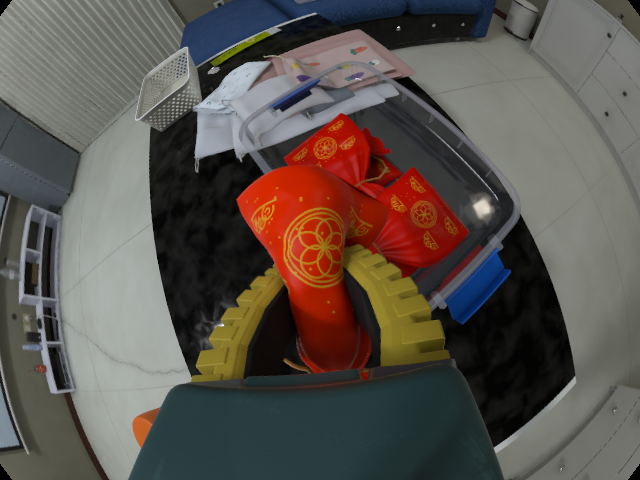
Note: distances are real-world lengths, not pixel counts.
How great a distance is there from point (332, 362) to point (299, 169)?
0.10 m

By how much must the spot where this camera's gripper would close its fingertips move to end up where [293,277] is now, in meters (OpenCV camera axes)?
(-0.014, -0.004, -0.034)

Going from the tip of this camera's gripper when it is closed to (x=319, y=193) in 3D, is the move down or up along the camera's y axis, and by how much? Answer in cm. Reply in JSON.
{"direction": "up", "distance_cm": 4.3}

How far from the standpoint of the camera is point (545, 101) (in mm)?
792

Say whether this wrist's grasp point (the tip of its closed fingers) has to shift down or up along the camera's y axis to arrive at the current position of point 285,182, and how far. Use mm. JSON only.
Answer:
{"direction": "up", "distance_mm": 49}

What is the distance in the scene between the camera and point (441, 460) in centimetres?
2.2

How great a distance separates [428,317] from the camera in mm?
73

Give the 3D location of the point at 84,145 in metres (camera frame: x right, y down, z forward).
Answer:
(-2.688, -1.078, 1.555)

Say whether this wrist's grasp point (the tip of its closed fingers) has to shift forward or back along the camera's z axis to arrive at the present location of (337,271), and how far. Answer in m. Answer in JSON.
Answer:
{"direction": "back", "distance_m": 0.031}

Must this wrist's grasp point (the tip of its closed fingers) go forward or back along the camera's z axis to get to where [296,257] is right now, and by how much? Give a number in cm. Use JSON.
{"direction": "back", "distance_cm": 3.5}

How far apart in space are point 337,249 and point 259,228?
0.04 meters

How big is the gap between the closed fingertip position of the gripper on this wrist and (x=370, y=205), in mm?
52

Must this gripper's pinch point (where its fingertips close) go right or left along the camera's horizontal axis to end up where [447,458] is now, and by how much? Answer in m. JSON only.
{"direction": "right", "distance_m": 0.019}

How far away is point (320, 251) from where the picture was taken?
4.08 inches

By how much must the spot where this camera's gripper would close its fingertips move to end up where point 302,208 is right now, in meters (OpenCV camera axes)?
(-0.010, -0.035, -0.032)

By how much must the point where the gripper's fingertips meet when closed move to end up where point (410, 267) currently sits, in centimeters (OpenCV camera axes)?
(12.2, 1.6, 16.5)

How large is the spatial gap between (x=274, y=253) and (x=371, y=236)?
62 millimetres

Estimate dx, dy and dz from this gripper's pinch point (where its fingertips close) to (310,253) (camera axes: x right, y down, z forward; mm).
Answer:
(-6, -15, -36)

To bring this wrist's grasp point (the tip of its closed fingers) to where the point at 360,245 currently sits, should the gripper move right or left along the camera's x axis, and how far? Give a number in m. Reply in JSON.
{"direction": "right", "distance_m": 0.021}

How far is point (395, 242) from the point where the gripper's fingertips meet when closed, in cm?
18.0
